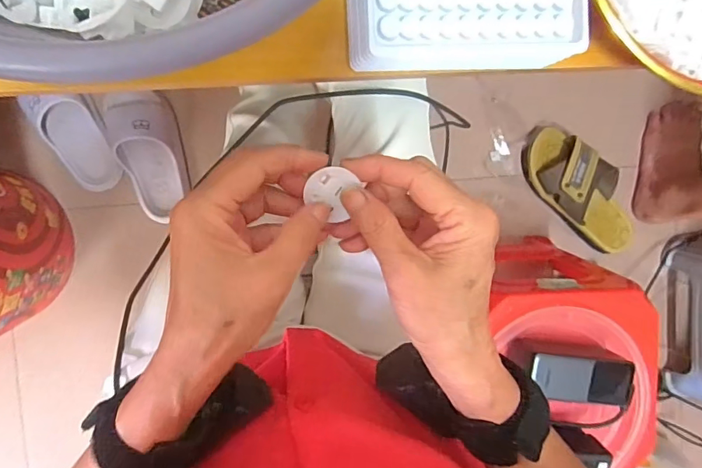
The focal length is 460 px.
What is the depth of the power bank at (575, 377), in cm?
54.9
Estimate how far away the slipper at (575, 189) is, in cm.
80.5
